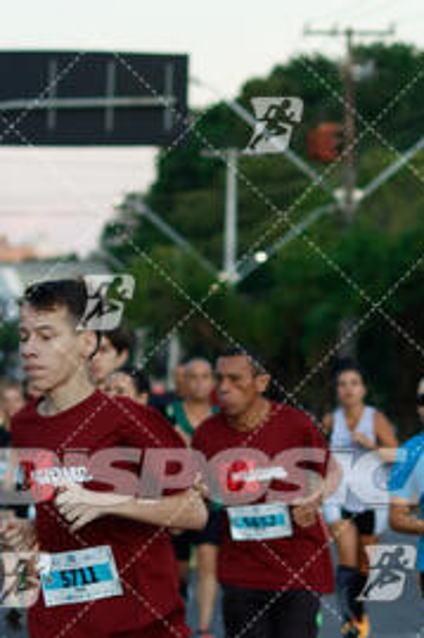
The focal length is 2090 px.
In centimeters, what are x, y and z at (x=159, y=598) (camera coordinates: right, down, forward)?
(-16, 85, 637)

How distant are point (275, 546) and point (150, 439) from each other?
274 cm

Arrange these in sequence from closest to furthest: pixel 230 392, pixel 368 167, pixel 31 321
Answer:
pixel 31 321
pixel 230 392
pixel 368 167

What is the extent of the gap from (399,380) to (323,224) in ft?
23.0

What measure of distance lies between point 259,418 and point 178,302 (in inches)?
1907

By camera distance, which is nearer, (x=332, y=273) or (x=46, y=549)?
(x=46, y=549)

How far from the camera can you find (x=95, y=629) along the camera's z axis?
6.21 meters

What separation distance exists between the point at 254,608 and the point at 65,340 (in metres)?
3.03

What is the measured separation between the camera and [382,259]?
38.9m

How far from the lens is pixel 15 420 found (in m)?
6.21

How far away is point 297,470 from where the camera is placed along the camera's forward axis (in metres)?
8.88

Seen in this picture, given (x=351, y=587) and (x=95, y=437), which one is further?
(x=351, y=587)

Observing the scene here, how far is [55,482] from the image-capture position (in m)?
6.03

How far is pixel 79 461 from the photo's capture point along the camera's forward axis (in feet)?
19.8

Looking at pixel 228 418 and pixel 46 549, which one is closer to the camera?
pixel 46 549

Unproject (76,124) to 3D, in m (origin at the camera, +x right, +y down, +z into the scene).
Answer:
(-1.55, -2.24, 24.17)

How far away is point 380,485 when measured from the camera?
14866mm

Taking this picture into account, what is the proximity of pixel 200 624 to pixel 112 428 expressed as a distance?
7.87 m

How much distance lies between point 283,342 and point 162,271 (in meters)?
10.4

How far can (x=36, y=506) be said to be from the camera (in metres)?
6.15

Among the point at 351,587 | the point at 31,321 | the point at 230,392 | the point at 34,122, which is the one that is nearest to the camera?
the point at 31,321

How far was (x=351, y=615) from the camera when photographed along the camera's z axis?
1472 cm

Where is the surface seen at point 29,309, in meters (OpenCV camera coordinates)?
(-0.53, -0.03, 6.07)
